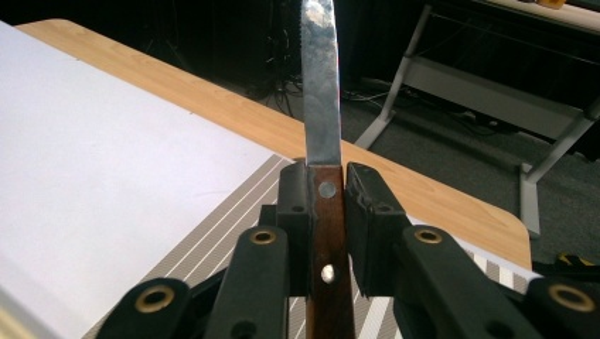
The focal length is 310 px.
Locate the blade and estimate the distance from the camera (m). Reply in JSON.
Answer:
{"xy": [321, 85], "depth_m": 0.104}

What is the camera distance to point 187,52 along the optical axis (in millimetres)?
1445

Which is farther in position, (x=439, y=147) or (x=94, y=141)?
(x=439, y=147)

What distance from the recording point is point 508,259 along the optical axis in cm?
30.5

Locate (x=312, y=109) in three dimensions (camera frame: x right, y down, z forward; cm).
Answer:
(0.4, -2.0, 10.1)

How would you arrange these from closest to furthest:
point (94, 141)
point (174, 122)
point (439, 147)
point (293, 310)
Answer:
point (293, 310)
point (94, 141)
point (174, 122)
point (439, 147)

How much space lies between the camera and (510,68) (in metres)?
1.40

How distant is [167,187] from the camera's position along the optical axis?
28.2 cm

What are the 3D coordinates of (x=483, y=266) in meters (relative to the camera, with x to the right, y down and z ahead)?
(0.165, 0.087, 0.274)

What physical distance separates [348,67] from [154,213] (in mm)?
1494

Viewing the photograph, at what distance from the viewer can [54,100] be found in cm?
34.8

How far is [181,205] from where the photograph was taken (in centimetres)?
27.0

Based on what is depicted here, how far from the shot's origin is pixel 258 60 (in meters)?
1.54

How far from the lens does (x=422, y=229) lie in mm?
73

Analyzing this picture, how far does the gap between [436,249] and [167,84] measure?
0.45 m

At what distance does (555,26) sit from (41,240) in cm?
107.5

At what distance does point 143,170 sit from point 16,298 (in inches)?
5.15

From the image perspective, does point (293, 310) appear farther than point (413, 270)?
Yes
